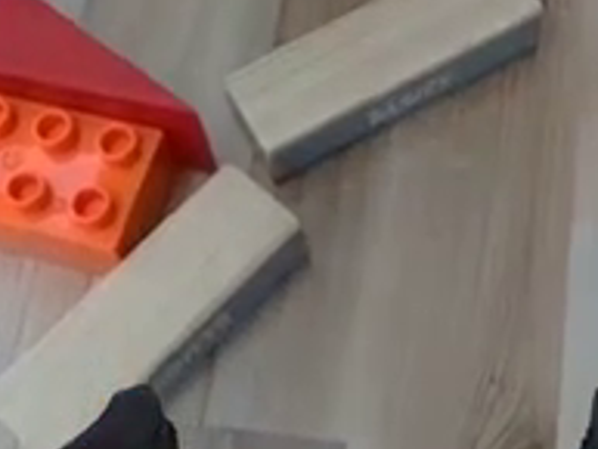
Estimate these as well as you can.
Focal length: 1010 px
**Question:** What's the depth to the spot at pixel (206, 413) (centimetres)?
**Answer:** approx. 22.0 cm

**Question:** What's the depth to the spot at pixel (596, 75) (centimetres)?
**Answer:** approx. 24.9 cm

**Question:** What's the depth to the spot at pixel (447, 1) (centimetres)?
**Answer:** approx. 24.5 cm

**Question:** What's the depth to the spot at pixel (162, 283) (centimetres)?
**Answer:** approx. 21.9 cm

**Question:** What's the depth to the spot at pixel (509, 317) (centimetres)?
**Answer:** approx. 22.4 cm

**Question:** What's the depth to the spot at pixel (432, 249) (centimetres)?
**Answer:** approx. 23.3 cm

